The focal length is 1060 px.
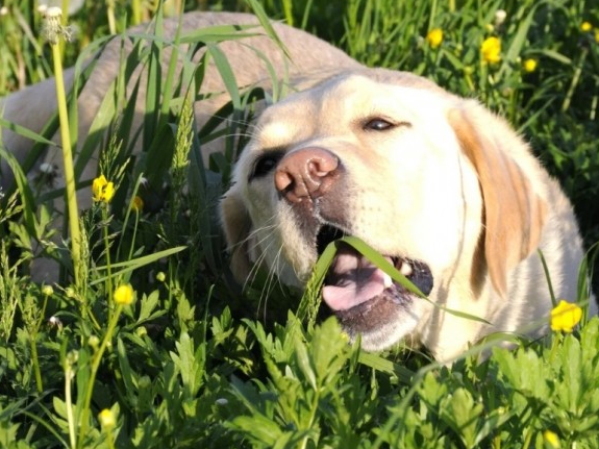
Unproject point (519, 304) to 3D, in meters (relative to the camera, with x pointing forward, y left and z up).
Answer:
(3.13, -0.65, -0.24)

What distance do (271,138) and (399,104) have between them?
1.19ft

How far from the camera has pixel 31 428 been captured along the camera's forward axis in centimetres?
206

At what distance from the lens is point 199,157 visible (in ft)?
9.70

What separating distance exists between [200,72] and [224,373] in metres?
1.16

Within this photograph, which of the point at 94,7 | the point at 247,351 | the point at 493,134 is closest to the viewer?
the point at 247,351

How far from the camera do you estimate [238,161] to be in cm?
309

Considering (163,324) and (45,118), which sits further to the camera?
(45,118)

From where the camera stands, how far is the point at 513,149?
3.43 metres

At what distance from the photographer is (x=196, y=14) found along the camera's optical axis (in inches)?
179

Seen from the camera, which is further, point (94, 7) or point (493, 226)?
point (94, 7)

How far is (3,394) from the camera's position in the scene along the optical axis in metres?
2.48

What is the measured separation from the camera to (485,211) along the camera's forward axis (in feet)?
9.34

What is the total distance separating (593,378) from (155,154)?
63.7 inches

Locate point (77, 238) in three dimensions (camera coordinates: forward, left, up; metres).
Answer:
(2.49, 0.52, -0.03)

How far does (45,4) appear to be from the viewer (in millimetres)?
4397

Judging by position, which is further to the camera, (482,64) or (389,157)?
(482,64)

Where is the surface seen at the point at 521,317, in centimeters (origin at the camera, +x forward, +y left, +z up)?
(313, -66, -27)

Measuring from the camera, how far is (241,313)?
297cm

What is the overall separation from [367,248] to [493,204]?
1.82ft

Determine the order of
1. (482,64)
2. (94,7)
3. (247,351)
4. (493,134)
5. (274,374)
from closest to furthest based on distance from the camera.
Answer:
1. (274,374)
2. (247,351)
3. (493,134)
4. (482,64)
5. (94,7)

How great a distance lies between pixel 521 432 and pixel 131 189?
1560 millimetres

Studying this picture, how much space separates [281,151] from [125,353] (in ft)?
2.68
